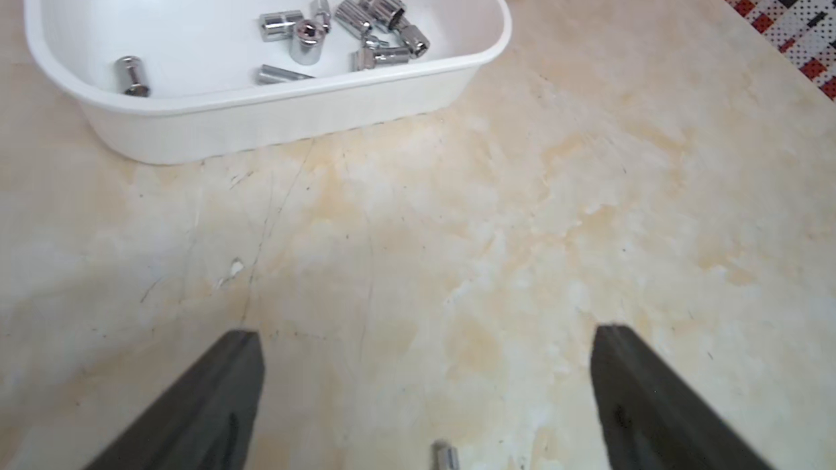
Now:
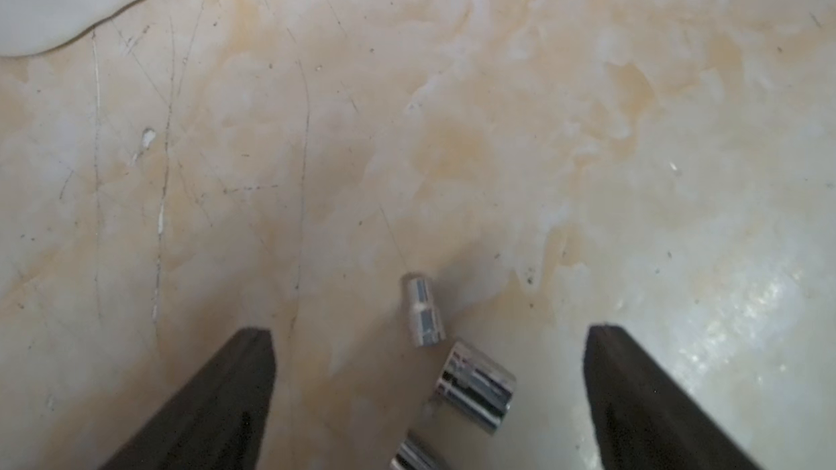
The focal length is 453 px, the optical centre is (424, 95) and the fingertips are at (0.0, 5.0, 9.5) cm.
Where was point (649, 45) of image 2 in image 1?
[601, 302]
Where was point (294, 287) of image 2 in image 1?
[344, 437]
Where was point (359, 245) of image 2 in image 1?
[400, 409]
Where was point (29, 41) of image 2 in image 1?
[160, 158]
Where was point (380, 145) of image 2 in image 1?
[423, 326]
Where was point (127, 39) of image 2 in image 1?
[231, 176]
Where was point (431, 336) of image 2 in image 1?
out of view
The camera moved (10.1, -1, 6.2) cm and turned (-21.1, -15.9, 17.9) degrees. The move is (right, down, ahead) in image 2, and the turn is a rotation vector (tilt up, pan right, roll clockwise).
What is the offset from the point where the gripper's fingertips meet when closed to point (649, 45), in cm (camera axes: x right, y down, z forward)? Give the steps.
Match in image 1: (601, 302)
Lens distortion: small
Corrected for the turn = (601, 302) rotated by (21.1, 15.9, -17.9) degrees = (783, 54)
Parallax in x = 783 - 649 = 134 px
Pixels from centre = 783 - 424 = 359 px
Depth = (focal length * move right - pixels from centre * move ahead) / parallax = (453 * 10.1 - 359 * 6.2) / 134 = (4575.3 - 2225.8) / 134 = 2349.5 / 134 = 17.5 cm
Right of the camera = (x - centre x) * depth / focal length = (649 - 424) * 17.5 / 453 = 8.7 cm
Down from the camera = (y - centre y) * depth / focal length = (45 - 95) * 17.5 / 453 = -1.9 cm
Offset = (right, down, depth) - fingertips = (8.7, -1.9, 17.5) - (0.0, 5.0, 9.5) = (8.7, -6.9, 8.0) cm
If I closed now, would that point be between the fingertips? no
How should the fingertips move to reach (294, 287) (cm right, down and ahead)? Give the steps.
Match in image 1: (344, 437)
Lens distortion: small
Corrected for the turn = (344, 437) rotated by (21.1, 15.9, -17.9) degrees = (541, 218)
Parallax in x = 541 - 294 = 247 px
Pixels from centre = 541 - 424 = 117 px
Depth = (focal length * move right - pixels from centre * move ahead) / parallax = (453 * 10.1 - 117 * 6.2) / 247 = (4575.3 - 725.4) / 247 = 3849.9 / 247 = 15.6 cm
Right of the camera ≈ -4.5 cm
Down from the camera ≈ 6.2 cm
Offset = (right, down, depth) - fingertips = (-4.5, 6.2, 15.6) - (0.0, 5.0, 9.5) = (-4.5, 1.2, 6.1) cm
If I closed now, would that point be between the fingertips? no
